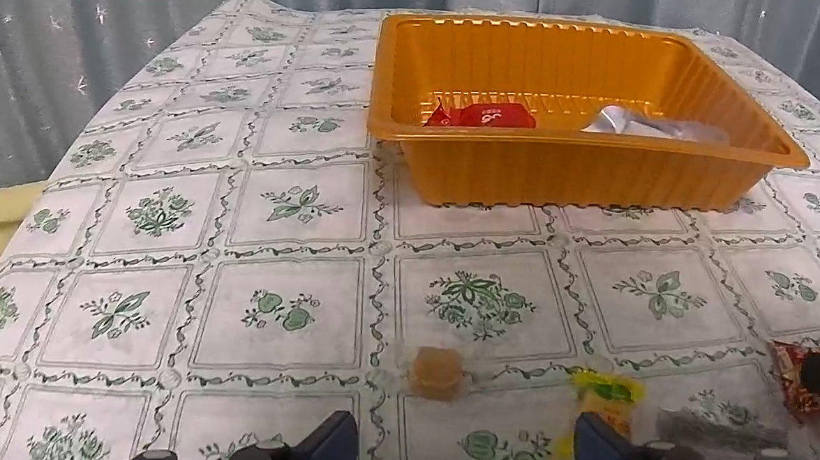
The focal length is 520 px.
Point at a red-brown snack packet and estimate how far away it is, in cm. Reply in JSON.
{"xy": [795, 387], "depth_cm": 22.7}
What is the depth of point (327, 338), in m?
0.24
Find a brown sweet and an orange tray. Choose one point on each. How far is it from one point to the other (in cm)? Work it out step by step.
Brown sweet: at (436, 371), depth ~ 22.1 cm
Orange tray: at (549, 182), depth ~ 29.7 cm
Gap in the image plane ~ 11.6 cm
Depth gap = 29.7 - 22.1 = 7.6 cm
Total distance = sqrt(gap in the image plane**2 + depth gap**2) = sqrt(11.6**2 + 7.6**2) = 13.9 cm
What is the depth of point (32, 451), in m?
0.17
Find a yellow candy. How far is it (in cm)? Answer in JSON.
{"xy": [610, 399], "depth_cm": 21.5}
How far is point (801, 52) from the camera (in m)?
0.78
